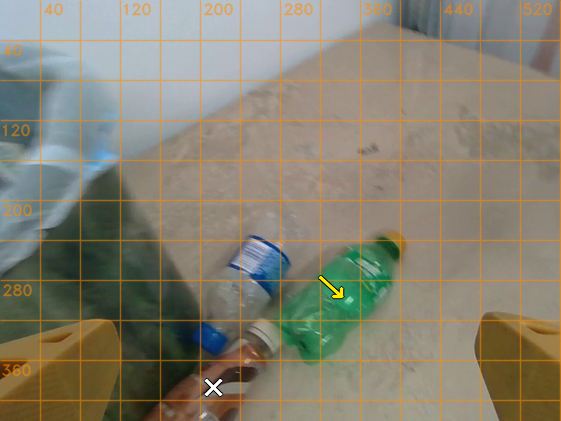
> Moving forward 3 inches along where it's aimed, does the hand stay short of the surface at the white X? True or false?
true
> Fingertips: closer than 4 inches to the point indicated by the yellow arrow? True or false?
false
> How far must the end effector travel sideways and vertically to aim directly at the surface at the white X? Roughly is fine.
3 inches left / 7 inches down
